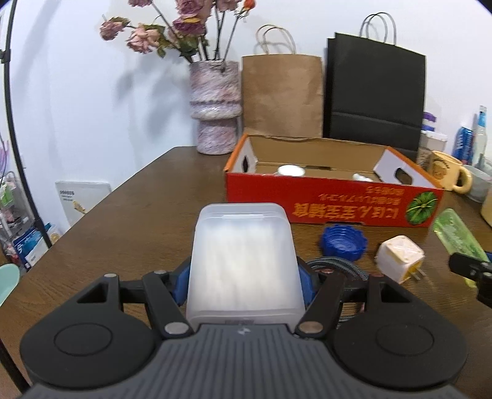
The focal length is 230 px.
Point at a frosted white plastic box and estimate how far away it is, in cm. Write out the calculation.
Pixel: (242, 261)
Endpoints: (190, 265), (298, 267)
Size in pixels = √((298 - 190)² + (267 - 265)²) = 108 px
Actual size ≈ 5.8 cm
Distance = focal length × actual size / size in pixels = 230 × 5.8 / 108 = 12.4 cm
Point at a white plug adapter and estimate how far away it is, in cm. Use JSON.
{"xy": [399, 257], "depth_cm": 19.1}
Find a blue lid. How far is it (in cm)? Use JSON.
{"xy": [342, 242], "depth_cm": 24.9}
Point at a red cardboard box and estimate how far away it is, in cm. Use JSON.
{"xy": [331, 203], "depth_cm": 28.1}
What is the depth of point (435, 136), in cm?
43.2
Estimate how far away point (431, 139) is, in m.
0.443
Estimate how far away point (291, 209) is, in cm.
29.3
